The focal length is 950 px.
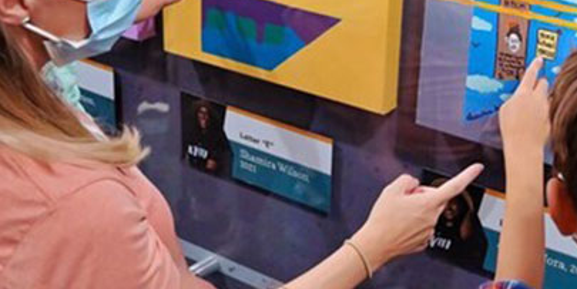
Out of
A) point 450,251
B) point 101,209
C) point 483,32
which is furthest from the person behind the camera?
point 450,251

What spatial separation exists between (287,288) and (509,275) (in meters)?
0.26

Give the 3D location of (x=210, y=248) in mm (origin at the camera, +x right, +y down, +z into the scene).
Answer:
(-147, 200, 1854)

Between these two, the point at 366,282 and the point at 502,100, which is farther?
the point at 366,282

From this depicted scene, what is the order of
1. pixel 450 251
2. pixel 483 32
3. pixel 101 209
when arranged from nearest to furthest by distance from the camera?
pixel 101 209 < pixel 483 32 < pixel 450 251

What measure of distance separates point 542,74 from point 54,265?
0.64 m

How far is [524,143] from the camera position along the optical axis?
1066mm

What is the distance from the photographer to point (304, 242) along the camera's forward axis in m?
1.68

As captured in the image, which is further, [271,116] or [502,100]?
[271,116]

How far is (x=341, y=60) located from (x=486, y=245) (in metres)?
0.36

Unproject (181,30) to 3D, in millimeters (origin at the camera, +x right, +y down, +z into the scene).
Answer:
(-174, -189, 1611)

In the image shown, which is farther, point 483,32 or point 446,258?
point 446,258

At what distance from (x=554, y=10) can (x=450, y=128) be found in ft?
0.86

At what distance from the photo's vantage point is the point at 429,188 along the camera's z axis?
1275mm

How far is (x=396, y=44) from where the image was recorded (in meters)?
1.37

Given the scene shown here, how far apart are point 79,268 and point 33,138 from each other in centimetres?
14

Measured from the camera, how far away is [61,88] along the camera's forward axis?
4.41 ft

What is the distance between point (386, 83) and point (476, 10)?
0.19 metres

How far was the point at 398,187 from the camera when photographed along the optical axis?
125cm

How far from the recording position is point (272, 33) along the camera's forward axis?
148 cm

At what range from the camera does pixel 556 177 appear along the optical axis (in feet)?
2.72

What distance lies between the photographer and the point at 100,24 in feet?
3.71

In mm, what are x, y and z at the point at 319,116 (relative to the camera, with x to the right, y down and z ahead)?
(53, -47, 1564)
